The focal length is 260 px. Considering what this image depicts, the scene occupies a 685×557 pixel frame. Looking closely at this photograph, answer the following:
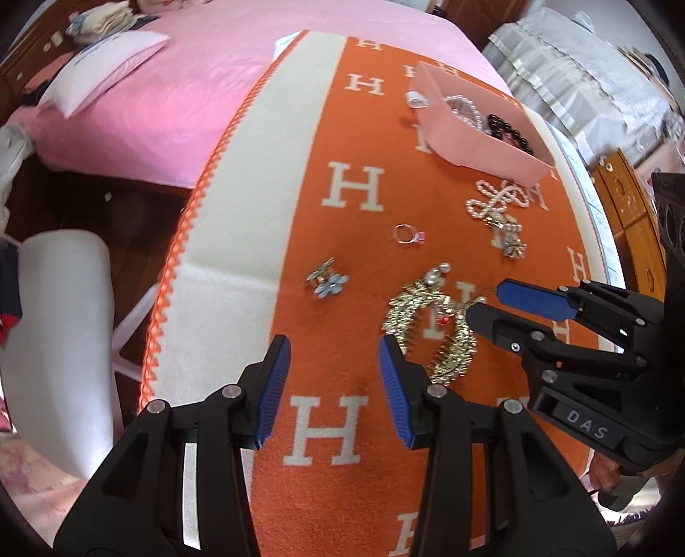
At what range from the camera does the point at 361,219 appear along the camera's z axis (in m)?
0.184

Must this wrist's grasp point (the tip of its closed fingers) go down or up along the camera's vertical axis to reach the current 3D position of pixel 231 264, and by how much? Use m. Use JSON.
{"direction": "up", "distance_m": 0.038}

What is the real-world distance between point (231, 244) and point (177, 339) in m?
0.069

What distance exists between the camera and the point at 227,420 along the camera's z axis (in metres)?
0.063

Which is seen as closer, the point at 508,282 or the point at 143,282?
the point at 508,282

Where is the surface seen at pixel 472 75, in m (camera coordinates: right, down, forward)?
(0.477, -0.677, 0.641)

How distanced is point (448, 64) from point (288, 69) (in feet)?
2.449

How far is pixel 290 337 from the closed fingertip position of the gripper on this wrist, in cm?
3.1

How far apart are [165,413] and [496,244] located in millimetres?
249

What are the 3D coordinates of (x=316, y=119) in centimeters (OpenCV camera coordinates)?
(-1.9, -13.9, 21.6)

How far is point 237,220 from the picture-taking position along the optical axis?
0.166 meters

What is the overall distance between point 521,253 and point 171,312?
0.937 feet

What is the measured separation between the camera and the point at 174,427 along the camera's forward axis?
61mm

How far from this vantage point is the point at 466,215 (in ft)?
0.674

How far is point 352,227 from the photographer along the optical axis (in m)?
0.180

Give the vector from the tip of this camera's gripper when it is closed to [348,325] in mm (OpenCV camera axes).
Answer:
(8, -1, 25)

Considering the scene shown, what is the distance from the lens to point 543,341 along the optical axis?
97 millimetres

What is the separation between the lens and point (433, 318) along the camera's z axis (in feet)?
0.546

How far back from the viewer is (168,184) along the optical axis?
60.0 centimetres

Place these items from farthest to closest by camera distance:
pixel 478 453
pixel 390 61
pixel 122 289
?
pixel 122 289
pixel 390 61
pixel 478 453

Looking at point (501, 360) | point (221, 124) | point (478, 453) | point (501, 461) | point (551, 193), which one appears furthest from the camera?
point (221, 124)

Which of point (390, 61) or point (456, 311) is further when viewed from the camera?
point (390, 61)

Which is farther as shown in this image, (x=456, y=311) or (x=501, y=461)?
(x=456, y=311)

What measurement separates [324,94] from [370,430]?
298 millimetres

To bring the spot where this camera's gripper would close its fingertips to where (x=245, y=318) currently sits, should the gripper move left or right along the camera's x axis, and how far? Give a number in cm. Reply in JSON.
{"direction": "left", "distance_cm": 5.3}

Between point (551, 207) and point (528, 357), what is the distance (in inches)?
10.37

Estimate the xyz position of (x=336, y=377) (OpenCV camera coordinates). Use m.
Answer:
(0.000, 0.062, 0.143)
